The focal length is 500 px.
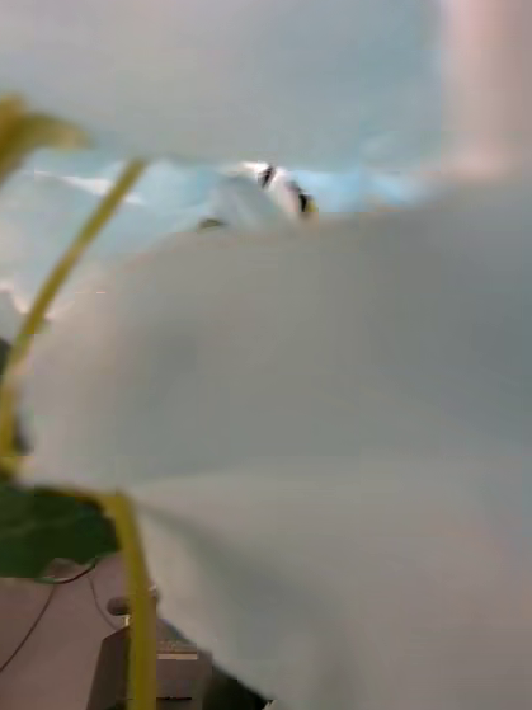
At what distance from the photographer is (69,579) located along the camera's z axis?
2172 millimetres

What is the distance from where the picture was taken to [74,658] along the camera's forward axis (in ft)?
5.779

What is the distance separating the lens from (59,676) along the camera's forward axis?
1.727 m

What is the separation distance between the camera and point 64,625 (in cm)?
195.1

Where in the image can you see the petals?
[334, 478]

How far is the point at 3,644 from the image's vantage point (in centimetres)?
205.6

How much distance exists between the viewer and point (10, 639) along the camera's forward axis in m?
2.063
